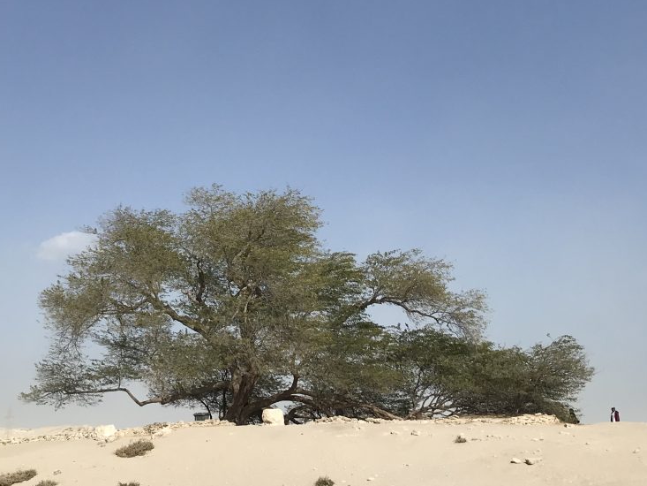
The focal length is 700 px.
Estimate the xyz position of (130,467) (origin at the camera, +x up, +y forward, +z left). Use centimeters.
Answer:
(-540, 1665, 464)

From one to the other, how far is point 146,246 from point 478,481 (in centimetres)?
1738

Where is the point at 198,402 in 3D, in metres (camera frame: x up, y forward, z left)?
(-6.77, 29.49, 5.32)

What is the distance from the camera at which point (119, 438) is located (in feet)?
65.1

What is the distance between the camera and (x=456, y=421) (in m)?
23.0

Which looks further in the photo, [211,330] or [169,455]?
[211,330]

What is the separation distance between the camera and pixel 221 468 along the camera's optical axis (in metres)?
16.0

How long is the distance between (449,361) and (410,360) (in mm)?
1728

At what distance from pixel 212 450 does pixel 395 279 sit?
1491 cm

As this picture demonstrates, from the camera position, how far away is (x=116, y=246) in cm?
2771

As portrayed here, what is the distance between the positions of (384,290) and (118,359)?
11.7 m

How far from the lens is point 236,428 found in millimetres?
19647

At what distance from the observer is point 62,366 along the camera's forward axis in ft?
89.2

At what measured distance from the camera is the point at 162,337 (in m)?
25.9

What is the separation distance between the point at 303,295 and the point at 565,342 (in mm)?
11447

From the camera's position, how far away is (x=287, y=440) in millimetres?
17657

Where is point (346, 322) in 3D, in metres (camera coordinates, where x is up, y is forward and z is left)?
(-3.44, 30.32, -0.99)

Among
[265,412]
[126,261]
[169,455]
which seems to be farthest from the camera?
[126,261]

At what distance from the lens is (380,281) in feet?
101

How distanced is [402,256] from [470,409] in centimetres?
715

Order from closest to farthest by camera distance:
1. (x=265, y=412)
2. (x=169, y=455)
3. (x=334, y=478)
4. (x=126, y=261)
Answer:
1. (x=334, y=478)
2. (x=169, y=455)
3. (x=265, y=412)
4. (x=126, y=261)

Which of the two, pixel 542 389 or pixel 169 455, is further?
pixel 542 389
